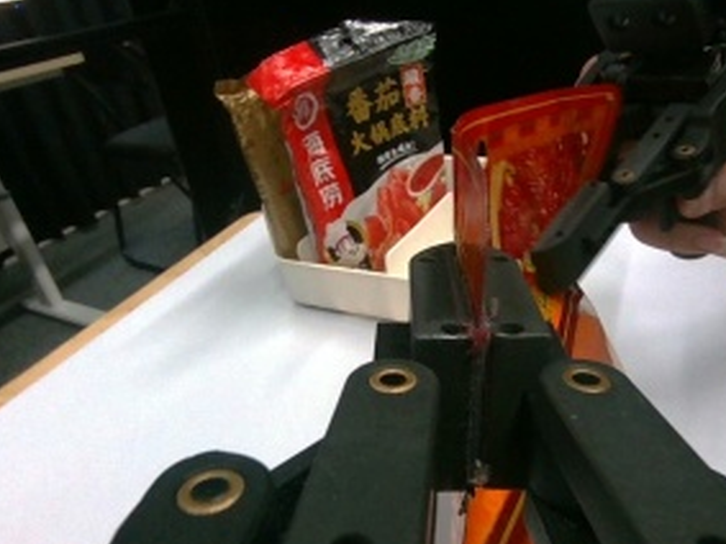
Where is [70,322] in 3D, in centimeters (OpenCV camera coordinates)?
(-88.5, 15.3, 175.8)

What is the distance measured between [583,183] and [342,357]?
254 millimetres

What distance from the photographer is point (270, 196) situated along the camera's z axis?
0.446 meters

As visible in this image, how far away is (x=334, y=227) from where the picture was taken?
1.430 feet

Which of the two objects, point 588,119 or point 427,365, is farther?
point 588,119

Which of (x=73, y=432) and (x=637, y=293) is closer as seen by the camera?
(x=73, y=432)

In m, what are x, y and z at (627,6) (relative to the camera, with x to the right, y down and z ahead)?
(0.107, -0.108, 0.217)

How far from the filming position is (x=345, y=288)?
0.441 meters

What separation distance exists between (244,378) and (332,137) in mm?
189

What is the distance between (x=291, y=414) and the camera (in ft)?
1.233

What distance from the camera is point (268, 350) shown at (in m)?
0.441

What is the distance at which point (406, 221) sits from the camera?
46.1 cm

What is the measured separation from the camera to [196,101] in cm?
144.6

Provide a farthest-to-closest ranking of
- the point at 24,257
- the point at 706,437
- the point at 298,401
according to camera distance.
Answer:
the point at 24,257
the point at 298,401
the point at 706,437

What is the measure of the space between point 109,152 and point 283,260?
1.610m

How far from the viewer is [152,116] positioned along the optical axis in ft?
7.070

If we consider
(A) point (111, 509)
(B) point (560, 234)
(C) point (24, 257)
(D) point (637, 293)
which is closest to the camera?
(B) point (560, 234)

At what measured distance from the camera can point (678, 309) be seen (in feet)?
1.335

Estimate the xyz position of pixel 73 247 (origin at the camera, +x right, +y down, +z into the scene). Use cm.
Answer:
(-114.7, -9.6, 230.0)

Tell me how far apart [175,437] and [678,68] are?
35.3cm

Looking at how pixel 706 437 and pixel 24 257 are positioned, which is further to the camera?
pixel 24 257

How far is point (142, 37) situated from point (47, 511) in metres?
1.247

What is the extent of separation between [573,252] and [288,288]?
316mm
